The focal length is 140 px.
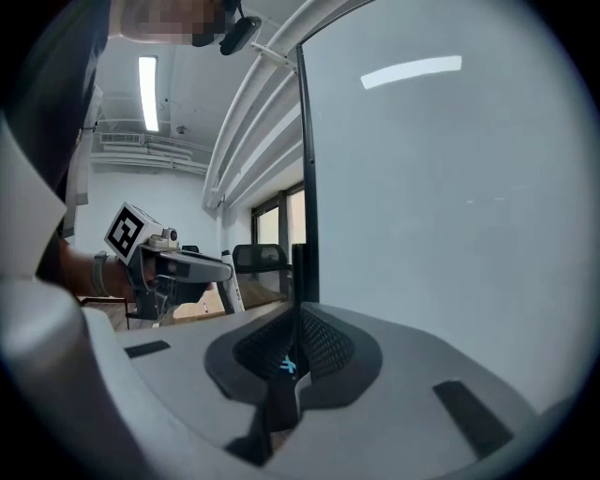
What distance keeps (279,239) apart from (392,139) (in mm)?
1574

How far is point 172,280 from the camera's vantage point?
0.16 metres

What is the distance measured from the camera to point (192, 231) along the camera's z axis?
2.48 m

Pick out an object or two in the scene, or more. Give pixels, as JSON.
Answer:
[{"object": "whiteboard", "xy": [430, 187]}]

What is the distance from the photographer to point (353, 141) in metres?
0.15

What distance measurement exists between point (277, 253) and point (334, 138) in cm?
83.8

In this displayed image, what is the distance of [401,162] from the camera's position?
11.5 centimetres

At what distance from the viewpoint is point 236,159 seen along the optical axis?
124.2 centimetres

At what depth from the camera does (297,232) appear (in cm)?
155.2

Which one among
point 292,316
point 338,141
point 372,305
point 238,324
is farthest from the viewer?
point 338,141

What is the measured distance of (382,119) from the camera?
0.12m

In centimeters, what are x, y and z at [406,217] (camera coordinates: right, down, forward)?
(10.1, -1.6, 11.5)

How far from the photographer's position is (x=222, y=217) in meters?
2.62

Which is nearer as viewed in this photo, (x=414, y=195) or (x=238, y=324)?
(x=238, y=324)

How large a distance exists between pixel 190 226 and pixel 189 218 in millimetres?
155

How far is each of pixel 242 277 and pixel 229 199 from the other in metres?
2.00

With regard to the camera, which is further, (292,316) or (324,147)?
(324,147)

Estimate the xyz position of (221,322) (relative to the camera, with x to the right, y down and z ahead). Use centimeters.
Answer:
(-4.4, 5.0, 6.6)
